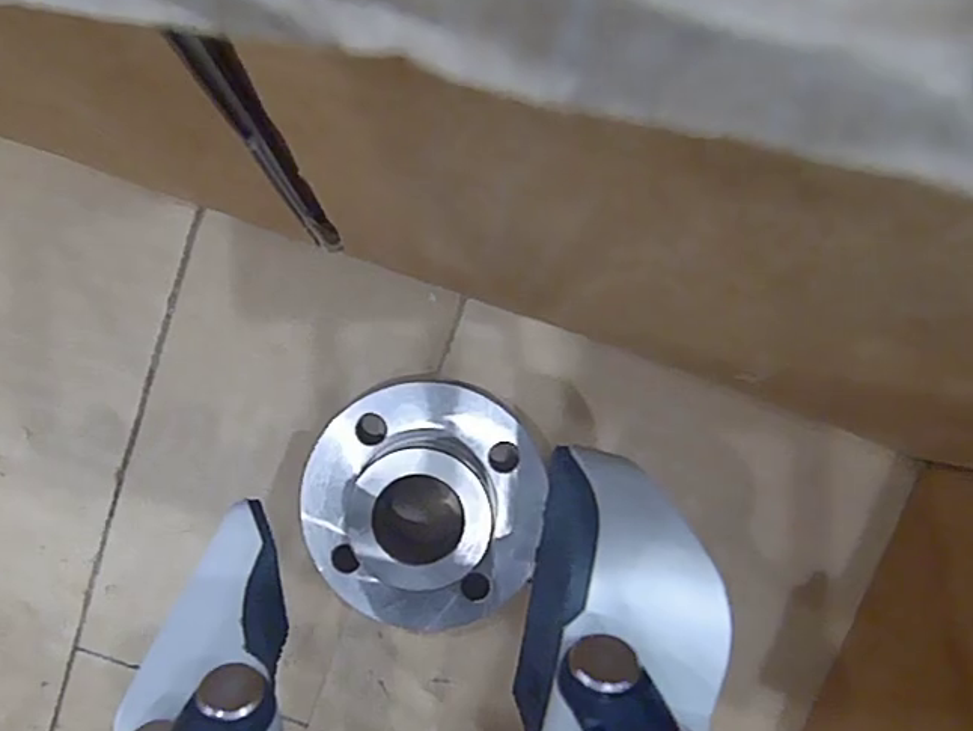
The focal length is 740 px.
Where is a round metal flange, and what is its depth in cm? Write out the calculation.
Position in the image: (419, 523)
Opposite edges: (397, 625), (446, 380)
Size in the image = sqrt((446 - 397)**2 + (625 - 380)**2) = 250 px
Actual size ~ 5.6 cm
Depth = focal length * actual size / size in the image = 740 * 5.6 / 250 = 16.6 cm
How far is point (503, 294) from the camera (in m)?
0.155
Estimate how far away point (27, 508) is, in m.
0.177
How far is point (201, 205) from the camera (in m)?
0.163
